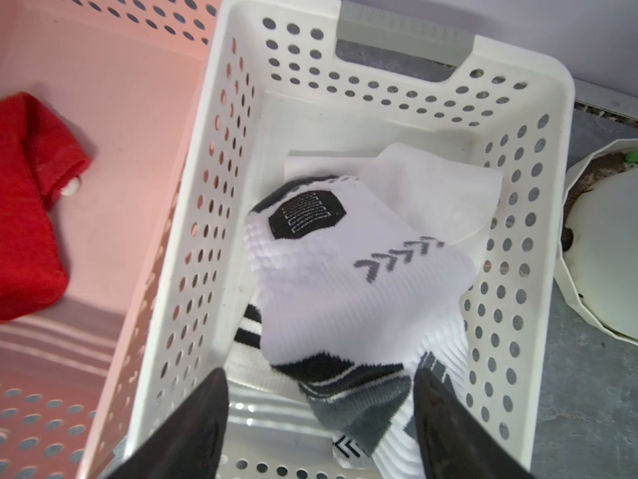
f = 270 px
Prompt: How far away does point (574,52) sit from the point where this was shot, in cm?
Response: 21.6 centimeters

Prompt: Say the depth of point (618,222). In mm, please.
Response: 195 millimeters

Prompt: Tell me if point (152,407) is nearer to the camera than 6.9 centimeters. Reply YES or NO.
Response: NO

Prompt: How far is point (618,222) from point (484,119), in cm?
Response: 11.9 centimeters

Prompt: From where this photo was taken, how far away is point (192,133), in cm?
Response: 14.3 centimeters

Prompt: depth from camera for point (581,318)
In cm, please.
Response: 23.8 centimeters

